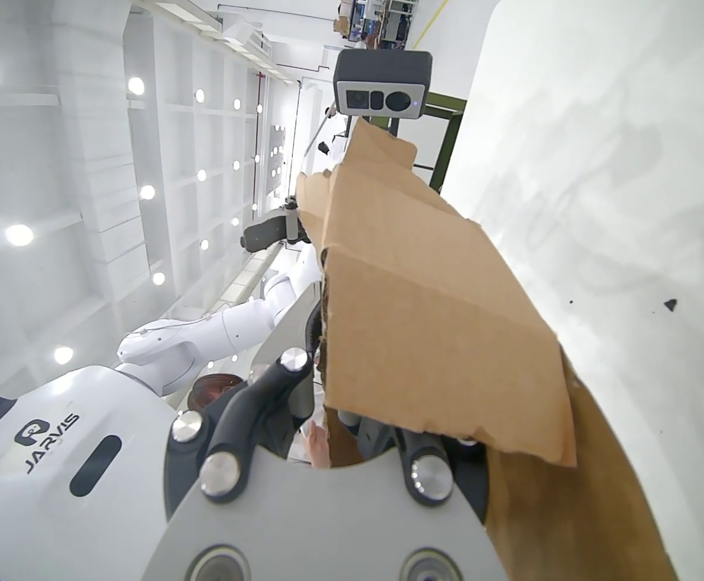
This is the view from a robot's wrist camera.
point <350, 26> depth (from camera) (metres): 3.90
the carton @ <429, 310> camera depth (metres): 0.07
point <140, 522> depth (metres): 0.28
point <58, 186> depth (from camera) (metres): 2.90
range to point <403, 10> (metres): 3.79
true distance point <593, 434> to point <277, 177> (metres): 7.26
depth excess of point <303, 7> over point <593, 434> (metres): 3.69
